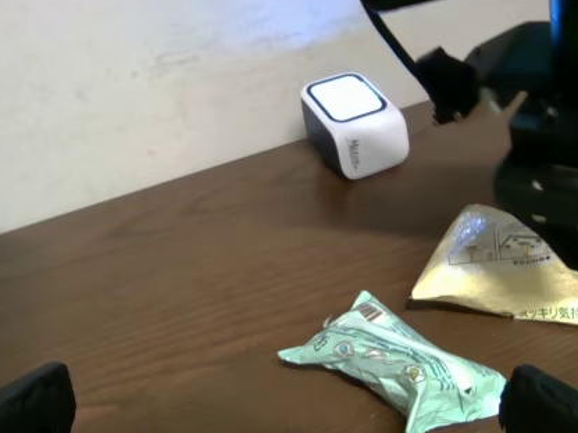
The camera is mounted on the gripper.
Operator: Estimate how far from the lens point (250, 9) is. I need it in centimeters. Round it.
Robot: 54 cm
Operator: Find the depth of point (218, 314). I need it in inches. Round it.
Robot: 14 in
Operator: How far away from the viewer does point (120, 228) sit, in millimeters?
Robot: 499 mm
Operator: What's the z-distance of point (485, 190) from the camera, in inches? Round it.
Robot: 17 in
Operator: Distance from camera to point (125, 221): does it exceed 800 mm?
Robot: Nope
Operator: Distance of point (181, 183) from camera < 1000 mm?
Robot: Yep
